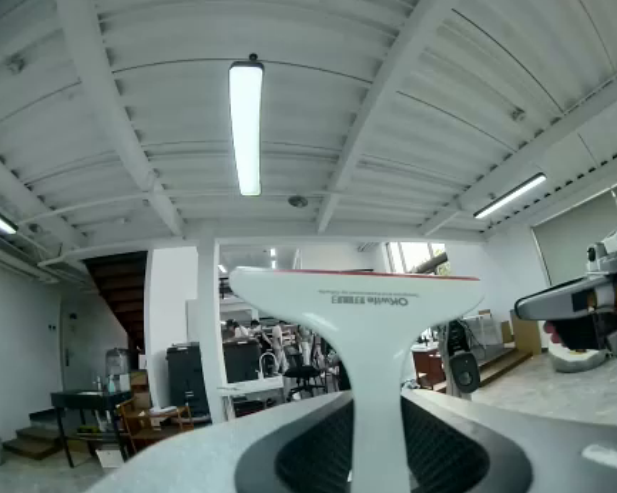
[request] Looking at this photo, what's the depth of point (446, 214)? Tell me briefly.
[reply] The distance from the camera to point (446, 214) is 9.9 feet.
[request] Checking: how far is point (510, 318) from point (210, 289)? Tell me briefly.
[reply] distance from point (510, 318) to point (210, 289) is roughly 18.1 feet
[request] Estimate the camera's range to point (328, 210). Tell me briefly.
[reply] The depth of point (328, 210) is 9.0 feet.
[request] What distance separates point (510, 318) from the camera? Tell me briefly.
[reply] Point (510, 318) has a depth from the camera of 10.1 feet.
[request] By how much does the camera's distance to point (210, 289) exceed its distance to point (366, 157)? Tell me briefly.
[reply] The front-to-back separation from point (366, 157) back to point (210, 289) is 1.7 feet.
